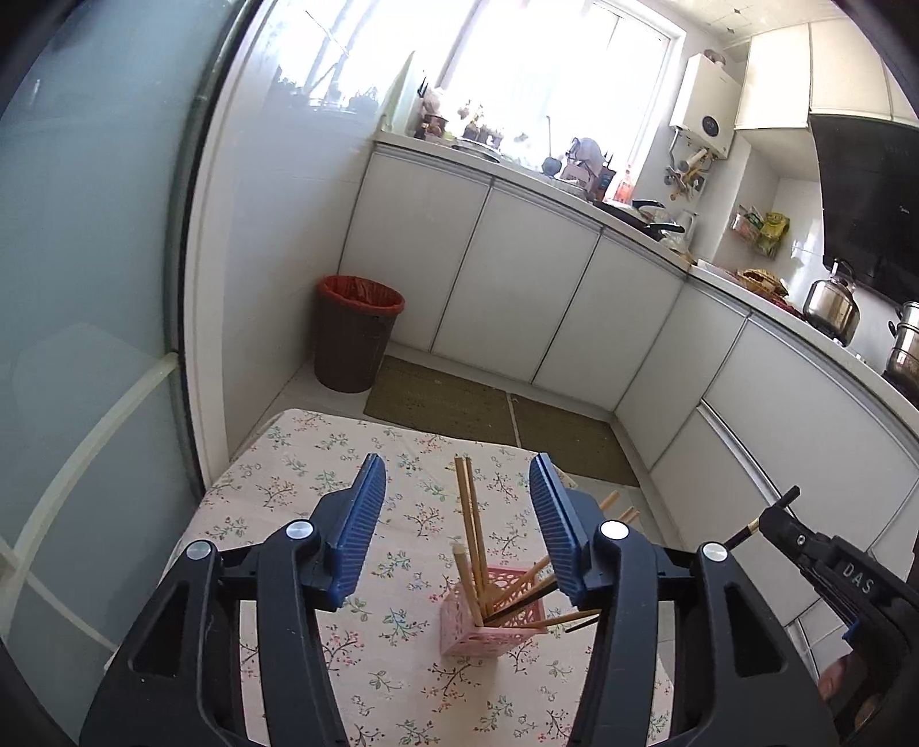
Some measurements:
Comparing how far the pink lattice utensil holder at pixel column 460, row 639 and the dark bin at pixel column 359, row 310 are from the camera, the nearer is the pink lattice utensil holder.
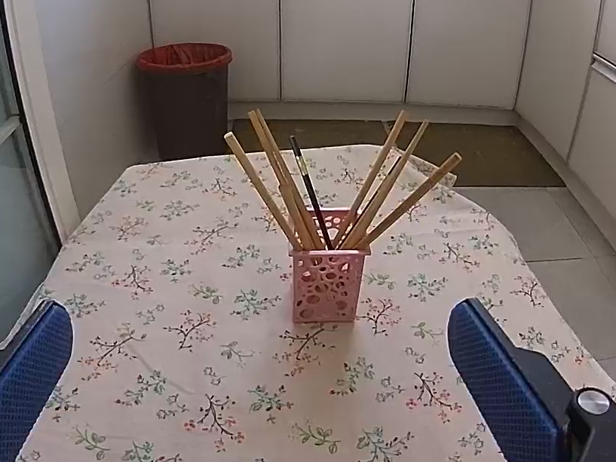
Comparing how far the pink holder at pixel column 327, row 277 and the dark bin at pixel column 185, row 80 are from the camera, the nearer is the pink holder.
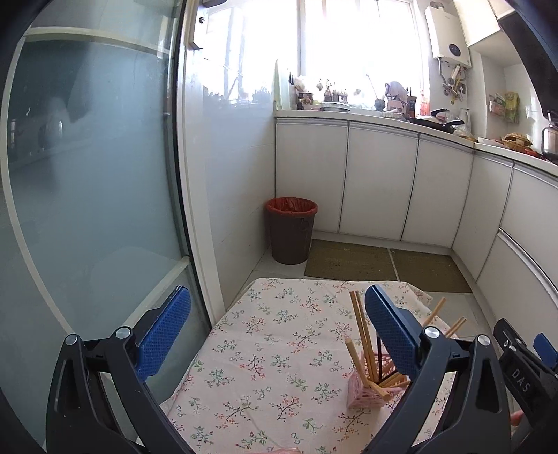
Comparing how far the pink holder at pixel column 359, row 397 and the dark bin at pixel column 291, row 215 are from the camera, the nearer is the pink holder.
